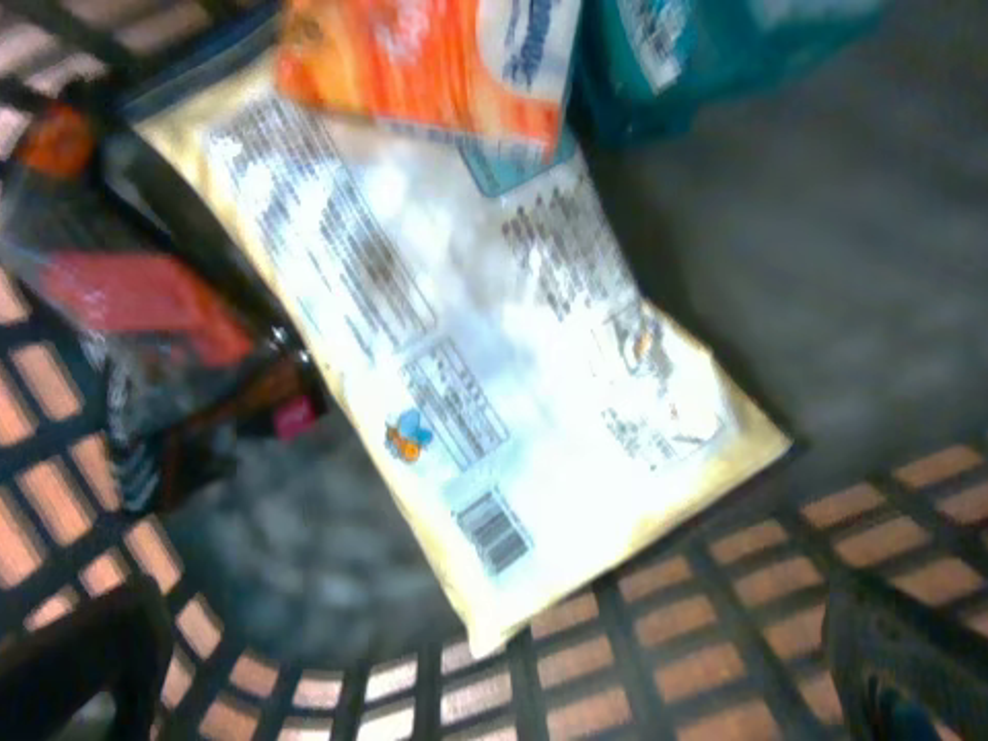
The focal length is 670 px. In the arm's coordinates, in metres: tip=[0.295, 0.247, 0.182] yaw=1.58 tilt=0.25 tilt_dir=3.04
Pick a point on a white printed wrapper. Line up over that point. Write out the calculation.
White printed wrapper: at (556, 422)
Going straight down, the gripper lands at: (486, 399)
Error right in the image ≈ 0.023 m
Error up in the image ≈ -0.008 m
Image right, in the arm's axes = (cos(yaw), sin(yaw)) = (cos(1.58), sin(1.58)) = (-0.009, 1.000)
Image up, in the arm's axes = (-sin(yaw), cos(yaw)) = (-1.000, -0.009)
Move = error right · image right + error up · image up = 0.023 · (-0.009, 1.000) + (-0.008) · (-1.000, -0.009) = (0.008, 0.023) m
Goal = tip + move = (0.295, 0.247) + (0.008, 0.023) = (0.303, 0.270) m
Length of the move = √(0.008² + 0.023²) = 0.024 m
Lined up to begin with (within 0.02 m)? 0.024 ≥ 0.02, so no
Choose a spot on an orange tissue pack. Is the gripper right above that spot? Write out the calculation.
Orange tissue pack: at (447, 68)
Going straight down, the gripper lands at: (486, 399)
Error right in the image ≈ -0.011 m
Error up in the image ≈ 0.091 m
Image right, in the arm's axes = (cos(yaw), sin(yaw)) = (cos(1.58), sin(1.58)) = (-0.009, 1.000)
Image up, in the arm's axes = (-sin(yaw), cos(yaw)) = (-1.000, -0.009)
Move = error right · image right + error up · image up = -0.011 · (-0.009, 1.000) + 0.091 · (-1.000, -0.009) = (-0.091, -0.012) m
Goal = tip + move = (0.295, 0.247) + (-0.091, -0.012) = (0.204, 0.235) m
Length of the move = √((-0.091)² + (-0.012)²) = 0.092 m
Lined up (within 0.02 m)? 0.092 ≥ 0.02, so no
